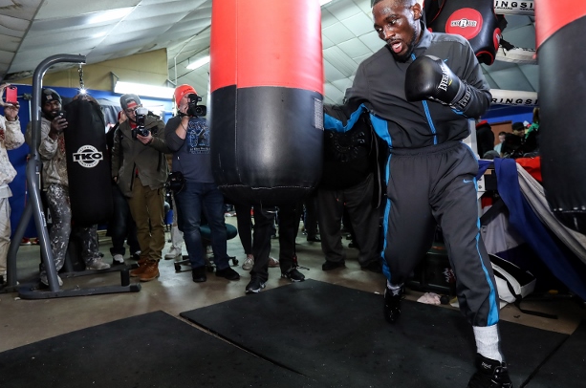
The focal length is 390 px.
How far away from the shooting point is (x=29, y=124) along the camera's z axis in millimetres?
3220

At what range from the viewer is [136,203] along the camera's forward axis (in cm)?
356

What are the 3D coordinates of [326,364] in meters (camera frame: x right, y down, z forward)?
(0.15, 0.76, 1.73)

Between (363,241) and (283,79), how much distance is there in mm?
2290

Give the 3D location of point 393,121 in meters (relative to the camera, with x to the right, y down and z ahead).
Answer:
(0.49, -0.35, 1.87)

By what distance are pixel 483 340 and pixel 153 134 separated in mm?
3142

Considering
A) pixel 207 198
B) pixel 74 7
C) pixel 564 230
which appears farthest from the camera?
pixel 74 7

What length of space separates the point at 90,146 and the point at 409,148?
253 centimetres

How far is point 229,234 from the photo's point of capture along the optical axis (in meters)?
4.38

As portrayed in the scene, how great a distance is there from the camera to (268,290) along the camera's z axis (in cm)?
300

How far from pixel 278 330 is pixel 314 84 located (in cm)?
133

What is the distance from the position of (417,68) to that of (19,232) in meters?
3.11

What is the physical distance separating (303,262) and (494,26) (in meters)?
2.68

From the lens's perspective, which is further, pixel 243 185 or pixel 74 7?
pixel 74 7

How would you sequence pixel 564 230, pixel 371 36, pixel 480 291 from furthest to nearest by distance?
pixel 371 36
pixel 564 230
pixel 480 291

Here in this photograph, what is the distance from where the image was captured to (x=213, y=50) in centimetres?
180

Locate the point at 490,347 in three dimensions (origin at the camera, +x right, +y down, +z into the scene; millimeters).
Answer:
(755, 585, 1470)

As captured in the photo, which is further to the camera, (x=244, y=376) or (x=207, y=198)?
(x=207, y=198)

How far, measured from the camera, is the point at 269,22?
5.39ft

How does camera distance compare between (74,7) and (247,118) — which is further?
(74,7)

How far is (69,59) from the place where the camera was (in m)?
3.06

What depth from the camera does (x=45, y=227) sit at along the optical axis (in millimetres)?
3031

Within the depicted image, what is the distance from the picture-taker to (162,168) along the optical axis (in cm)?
367
